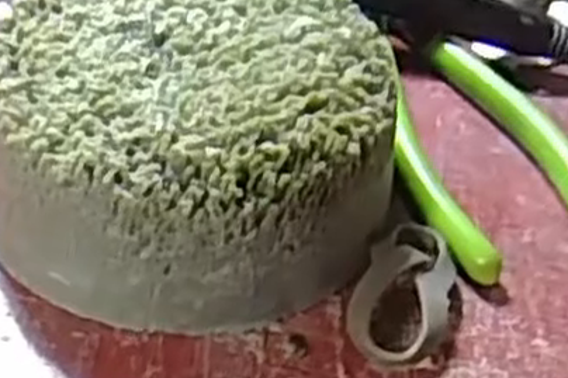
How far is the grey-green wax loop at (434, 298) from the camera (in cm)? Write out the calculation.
Opposite edges: (402, 222), (402, 371)
Physical size ~ 3.7 cm
Size in the image = 371 - 222 = 149 px
Focal length ~ 1030 px
Distance from the camera = focal length * physical size / size in the image = 1030 * 3.7 / 149 = 25.6 cm
